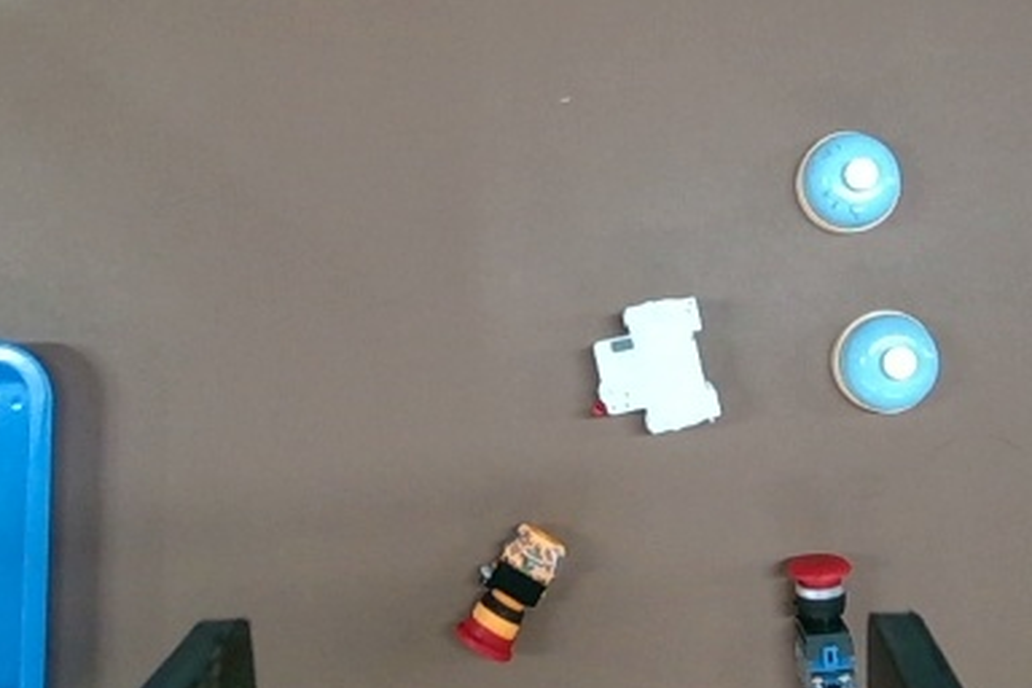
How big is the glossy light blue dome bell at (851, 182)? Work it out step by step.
True span ≈ 6.4 cm
Edge pixels: (796, 182), (901, 182)
Span in the image = 901 − 796 = 105 px
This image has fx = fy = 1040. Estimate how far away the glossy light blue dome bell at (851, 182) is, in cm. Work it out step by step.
Distance = focal length × true span / span in the image = 1040 × 6.4 / 105 = 63.4 cm
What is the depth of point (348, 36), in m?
0.672
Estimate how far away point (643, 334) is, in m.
0.624
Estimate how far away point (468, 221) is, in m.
0.663
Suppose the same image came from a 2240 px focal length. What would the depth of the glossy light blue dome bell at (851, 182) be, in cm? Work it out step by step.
Distance = focal length × true span / span in the image = 2240 × 6.4 / 105 = 136.5 cm
